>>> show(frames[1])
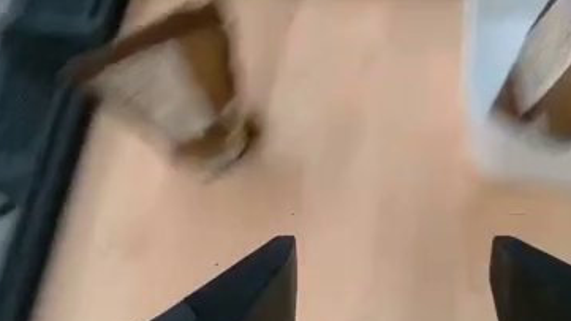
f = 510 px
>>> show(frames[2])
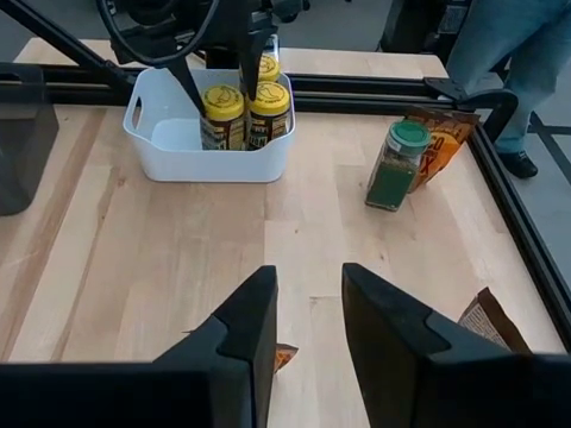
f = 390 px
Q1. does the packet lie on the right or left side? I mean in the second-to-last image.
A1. left

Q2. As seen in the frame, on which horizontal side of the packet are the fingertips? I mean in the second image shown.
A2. left

